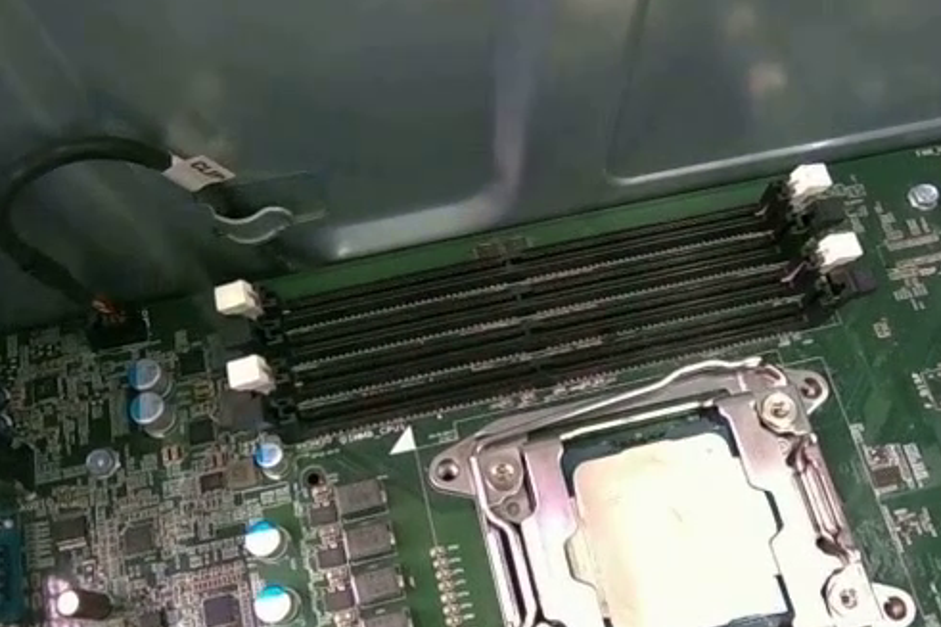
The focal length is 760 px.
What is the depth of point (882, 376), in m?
0.194
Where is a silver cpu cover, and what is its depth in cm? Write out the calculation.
Pixel: (664, 510)
Edges: (499, 591), (837, 497)
Size in pixels = sqrt((837 - 499)^2 + (591 - 497)^2) = 351 px
Real size ≈ 8.3 cm
Depth = focal length * real size / size in pixels = 760 * 8.3 / 351 = 18.0 cm
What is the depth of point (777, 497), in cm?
17.8
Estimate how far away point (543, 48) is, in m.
0.152
